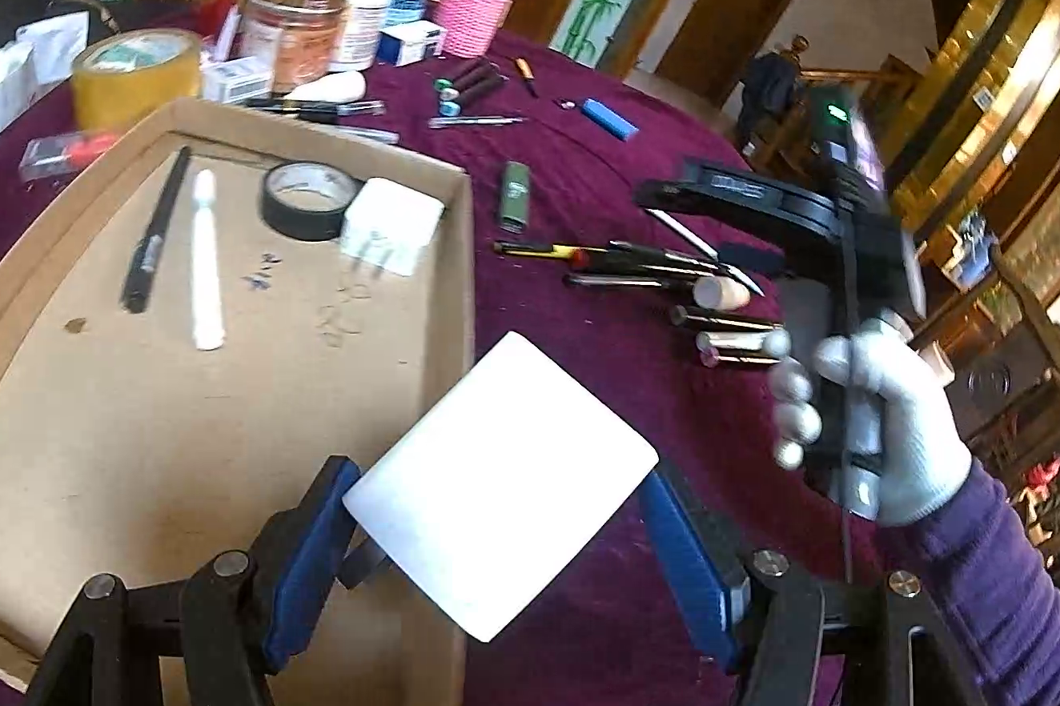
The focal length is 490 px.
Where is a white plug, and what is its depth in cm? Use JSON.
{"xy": [391, 226], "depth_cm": 25.2}
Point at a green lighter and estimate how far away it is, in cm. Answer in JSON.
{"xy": [516, 192], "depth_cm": 35.0}
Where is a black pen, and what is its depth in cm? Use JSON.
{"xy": [154, 242], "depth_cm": 19.8}
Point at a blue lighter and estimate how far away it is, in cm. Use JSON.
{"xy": [608, 116], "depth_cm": 55.2}
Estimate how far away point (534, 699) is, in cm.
14.8
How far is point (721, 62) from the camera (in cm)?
422.4
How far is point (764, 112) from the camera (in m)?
2.744
